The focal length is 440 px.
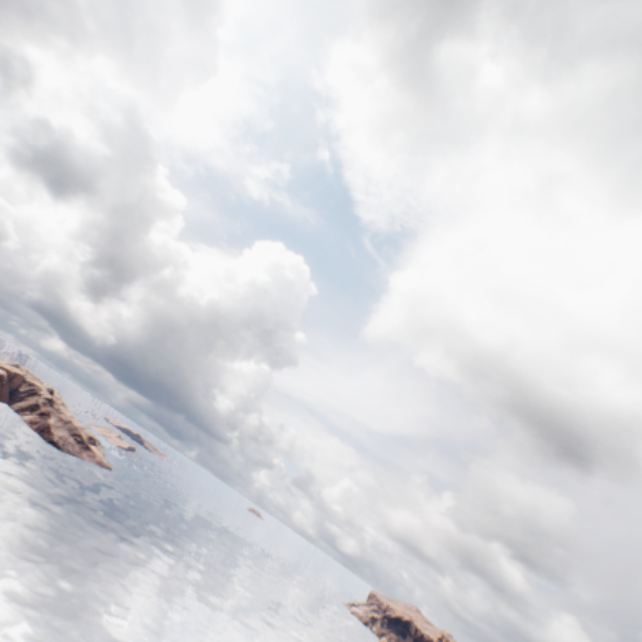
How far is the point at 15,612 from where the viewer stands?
39322mm

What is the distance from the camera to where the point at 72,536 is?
216 ft

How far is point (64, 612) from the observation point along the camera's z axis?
1767 inches

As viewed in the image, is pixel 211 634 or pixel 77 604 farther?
pixel 211 634

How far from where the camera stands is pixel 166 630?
5716cm

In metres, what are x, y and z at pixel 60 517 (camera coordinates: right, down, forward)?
(-45.74, 34.37, 69.86)

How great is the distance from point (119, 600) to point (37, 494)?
29911 millimetres

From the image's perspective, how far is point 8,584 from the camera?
42.8 metres

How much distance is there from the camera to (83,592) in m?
51.7

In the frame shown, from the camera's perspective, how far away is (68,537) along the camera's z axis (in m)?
64.2

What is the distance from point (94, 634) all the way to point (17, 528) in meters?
21.5

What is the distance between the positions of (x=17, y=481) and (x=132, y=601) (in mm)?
32883

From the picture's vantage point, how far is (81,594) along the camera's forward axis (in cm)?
5066

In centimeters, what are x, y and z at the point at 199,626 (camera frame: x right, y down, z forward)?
(-1982, 4881, 6577)

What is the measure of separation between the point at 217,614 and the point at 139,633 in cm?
2831

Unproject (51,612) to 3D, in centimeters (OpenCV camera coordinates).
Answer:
(-2961, 3186, 4317)

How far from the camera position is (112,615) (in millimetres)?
51188

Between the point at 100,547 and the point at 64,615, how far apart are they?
2702 centimetres

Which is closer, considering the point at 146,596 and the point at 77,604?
the point at 77,604

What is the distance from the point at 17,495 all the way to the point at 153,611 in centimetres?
2993
